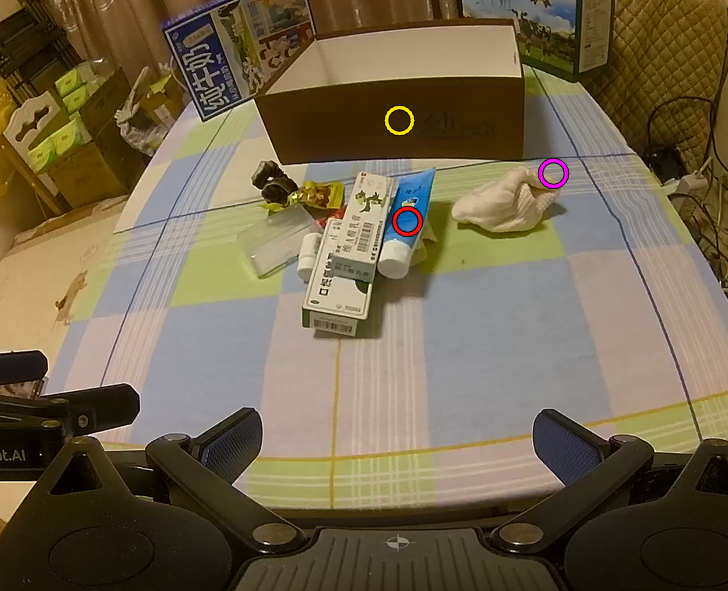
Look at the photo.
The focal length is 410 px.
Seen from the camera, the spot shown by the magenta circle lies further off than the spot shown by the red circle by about 8 cm.
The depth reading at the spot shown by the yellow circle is 49 cm.
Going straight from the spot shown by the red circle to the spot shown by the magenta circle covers 22 cm.
